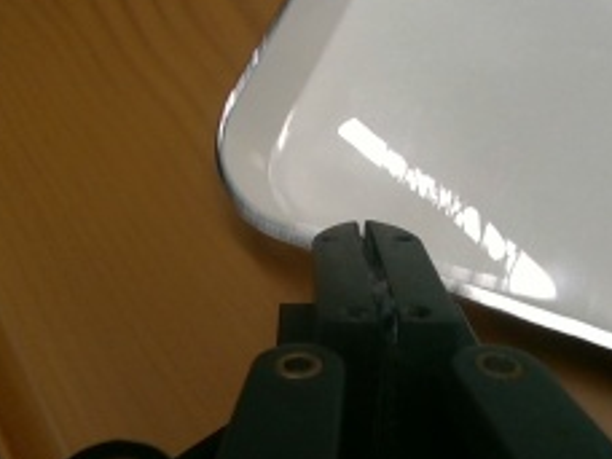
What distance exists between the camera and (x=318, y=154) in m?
0.160

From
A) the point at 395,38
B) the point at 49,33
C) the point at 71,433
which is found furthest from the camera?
the point at 49,33

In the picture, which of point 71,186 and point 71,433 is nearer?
point 71,433

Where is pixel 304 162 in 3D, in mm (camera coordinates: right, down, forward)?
(0, -18, 160)

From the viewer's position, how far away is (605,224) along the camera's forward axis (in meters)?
0.118

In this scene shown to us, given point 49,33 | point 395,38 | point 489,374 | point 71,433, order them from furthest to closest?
1. point 49,33
2. point 395,38
3. point 71,433
4. point 489,374

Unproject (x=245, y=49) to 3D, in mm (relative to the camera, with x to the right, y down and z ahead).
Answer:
(-19, -57, 188)

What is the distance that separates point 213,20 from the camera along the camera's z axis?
0.647ft

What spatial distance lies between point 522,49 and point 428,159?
0.042 metres

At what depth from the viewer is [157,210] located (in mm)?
171

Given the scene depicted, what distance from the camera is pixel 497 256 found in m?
0.125

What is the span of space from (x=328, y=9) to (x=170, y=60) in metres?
0.055

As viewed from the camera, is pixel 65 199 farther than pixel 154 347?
Yes

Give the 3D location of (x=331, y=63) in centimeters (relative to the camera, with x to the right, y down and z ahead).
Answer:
(0.8, -4.9, 17.3)

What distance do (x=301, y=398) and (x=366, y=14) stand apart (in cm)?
14.3

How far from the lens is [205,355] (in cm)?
14.8

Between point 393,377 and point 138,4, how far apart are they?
183mm

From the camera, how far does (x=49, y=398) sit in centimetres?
15.5

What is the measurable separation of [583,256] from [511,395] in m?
0.064

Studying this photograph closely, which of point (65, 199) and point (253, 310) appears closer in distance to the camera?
point (253, 310)

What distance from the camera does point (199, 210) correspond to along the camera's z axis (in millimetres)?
167

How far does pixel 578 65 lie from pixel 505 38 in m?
0.023

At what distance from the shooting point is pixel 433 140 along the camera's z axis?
15.1 centimetres
